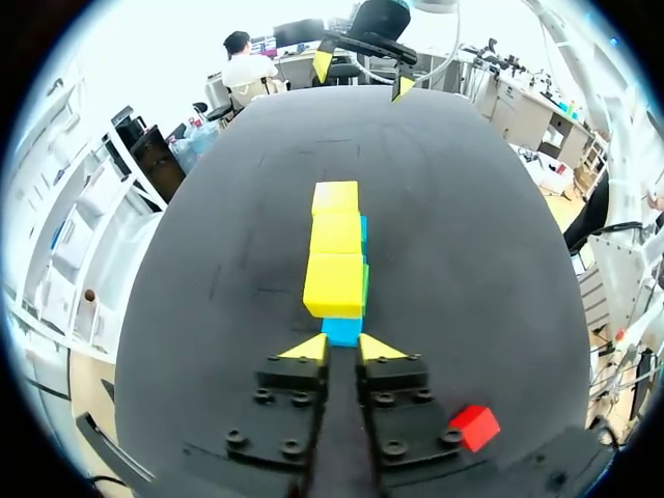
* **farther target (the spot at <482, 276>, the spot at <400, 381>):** The spot at <482, 276>
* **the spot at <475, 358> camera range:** 0.161 m
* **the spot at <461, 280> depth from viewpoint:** 0.203 m
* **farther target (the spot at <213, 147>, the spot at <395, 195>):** The spot at <213, 147>
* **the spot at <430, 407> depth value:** 0.057 m
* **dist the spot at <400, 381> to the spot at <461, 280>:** 0.166 m
